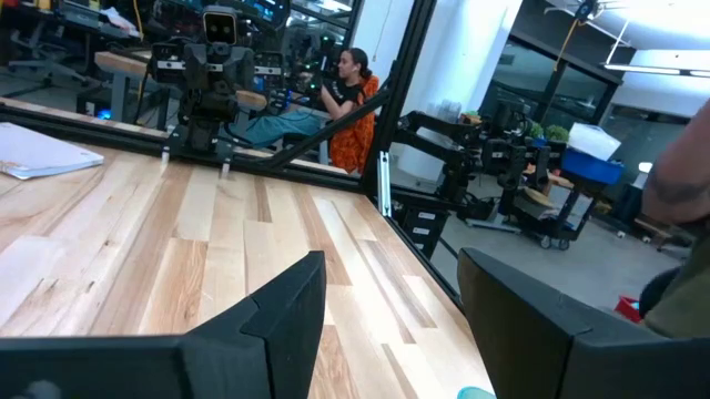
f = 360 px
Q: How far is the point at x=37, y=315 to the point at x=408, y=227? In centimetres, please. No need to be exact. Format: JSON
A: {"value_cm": 74}
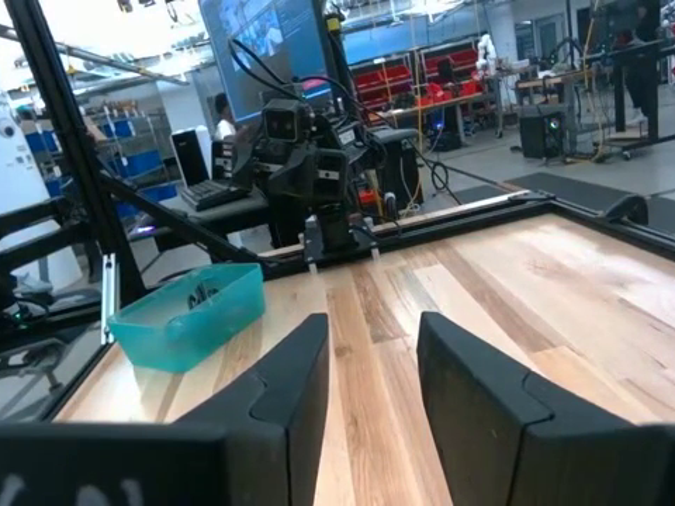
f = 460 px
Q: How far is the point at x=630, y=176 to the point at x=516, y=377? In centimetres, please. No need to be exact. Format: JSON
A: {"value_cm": 403}
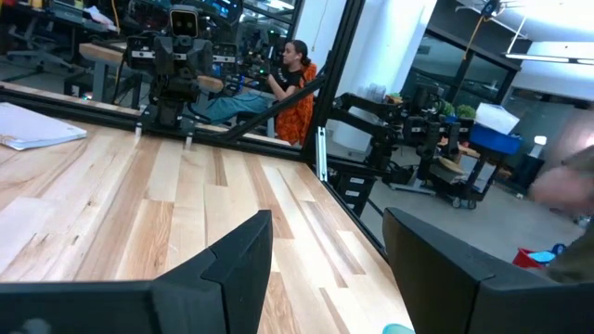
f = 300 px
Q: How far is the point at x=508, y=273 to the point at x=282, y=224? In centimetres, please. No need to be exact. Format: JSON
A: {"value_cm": 44}
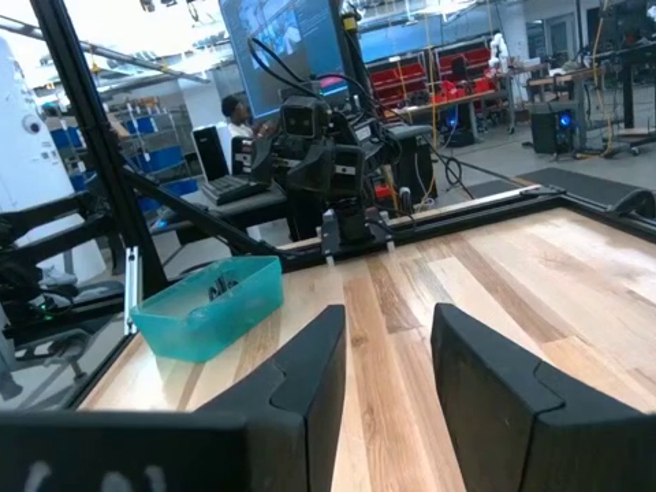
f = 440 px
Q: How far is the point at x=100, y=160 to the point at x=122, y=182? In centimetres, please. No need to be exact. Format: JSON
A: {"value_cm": 5}
